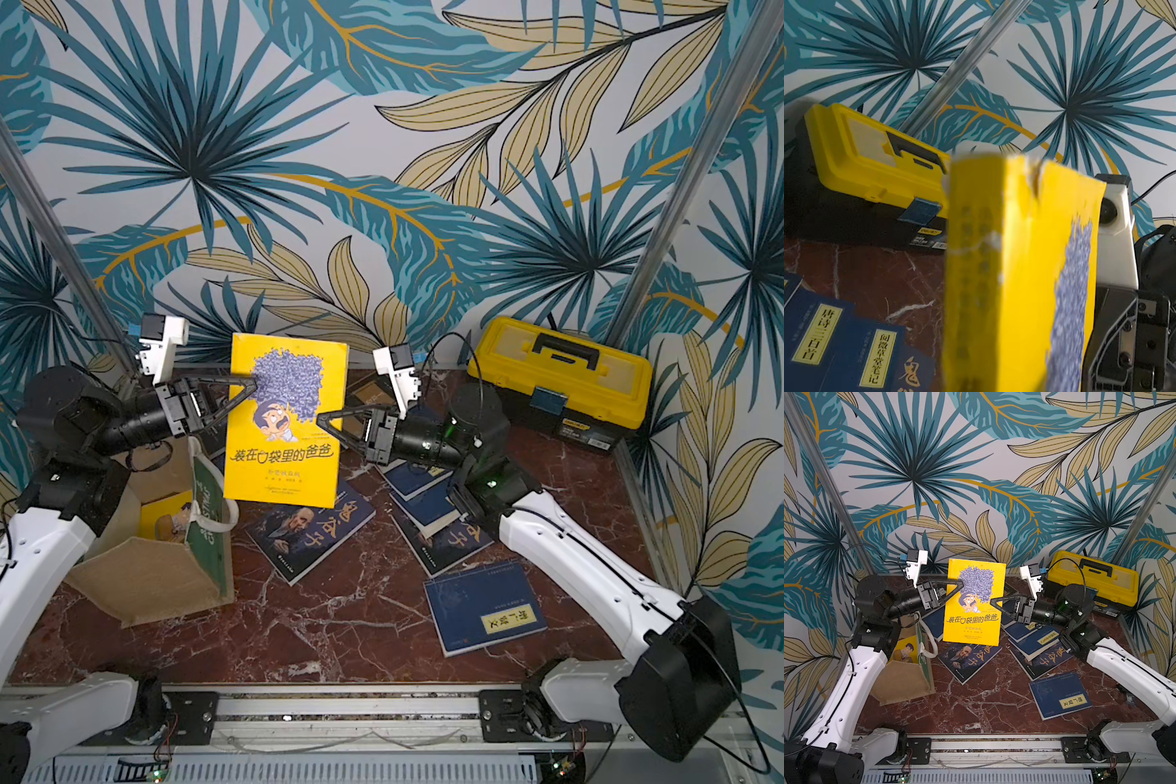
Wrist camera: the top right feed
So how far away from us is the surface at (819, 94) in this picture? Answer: Estimated at 71.1 cm.
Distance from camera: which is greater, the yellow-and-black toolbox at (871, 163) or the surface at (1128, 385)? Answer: The yellow-and-black toolbox at (871, 163) is further.
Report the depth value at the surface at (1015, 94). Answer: 83.3 cm, roughly.
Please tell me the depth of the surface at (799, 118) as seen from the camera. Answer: 72.6 cm or so.
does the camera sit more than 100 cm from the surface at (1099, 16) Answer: no
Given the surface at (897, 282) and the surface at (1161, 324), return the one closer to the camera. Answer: The closer one is the surface at (1161, 324).
